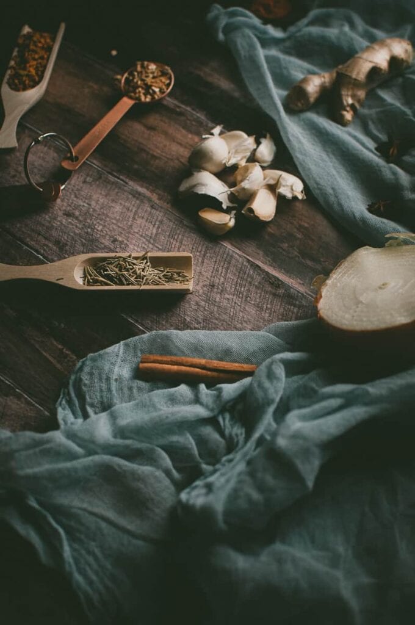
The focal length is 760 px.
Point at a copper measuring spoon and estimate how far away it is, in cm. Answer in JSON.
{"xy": [110, 121], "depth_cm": 55.1}
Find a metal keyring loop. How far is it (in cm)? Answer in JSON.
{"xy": [40, 141], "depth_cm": 53.4}
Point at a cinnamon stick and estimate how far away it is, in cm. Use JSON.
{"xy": [191, 370], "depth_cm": 46.7}
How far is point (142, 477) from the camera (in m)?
0.433
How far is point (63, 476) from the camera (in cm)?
42.9
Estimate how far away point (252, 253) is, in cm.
51.9
